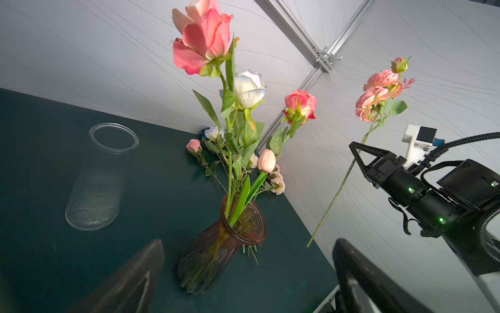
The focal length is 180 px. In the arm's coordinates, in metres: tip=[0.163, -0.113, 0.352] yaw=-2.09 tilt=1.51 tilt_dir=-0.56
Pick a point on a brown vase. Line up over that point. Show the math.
Brown vase: at (200, 266)
Going straight down, the gripper lands: below the picture
Offset right in the picture ≈ 0.072 m
Offset up in the picture ≈ 0.128 m
Picture right, in the arm's axes = (cos(yaw), sin(yaw)) = (cos(-2.09), sin(-2.09)) = (-0.496, -0.868)
Picture up, in the arm's axes = (-sin(yaw), cos(yaw)) = (0.868, -0.496)
Move = offset right * picture right + offset up * picture up = 0.072 * (-0.496, -0.868) + 0.128 * (0.868, -0.496) = (0.075, -0.126) m
Goal = tip + move = (0.163, -0.113) + (0.075, -0.126) = (0.238, -0.239) m
Length of the move = sqrt(0.075^2 + (-0.126)^2) = 0.147 m
Lined up to begin with (within 0.02 m)? 0.147 >= 0.02, so no
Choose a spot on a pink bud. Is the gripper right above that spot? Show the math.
Pink bud: at (266, 163)
Going straight down, the gripper lands: below the picture
Offset right in the picture ≈ 0.086 m
Offset up in the picture ≈ 0.214 m
Picture right, in the arm's axes = (cos(yaw), sin(yaw)) = (cos(-2.09), sin(-2.09)) = (-0.496, -0.868)
Picture up, in the arm's axes = (-sin(yaw), cos(yaw)) = (0.868, -0.496)
Move = offset right * picture right + offset up * picture up = 0.086 * (-0.496, -0.868) + 0.214 * (0.868, -0.496) = (0.143, -0.181) m
Goal = tip + move = (0.163, -0.113) + (0.143, -0.181) = (0.306, -0.294) m
Length of the move = sqrt(0.143^2 + (-0.181)^2) = 0.231 m
Lined up (within 0.02 m)? 0.231 >= 0.02, so no
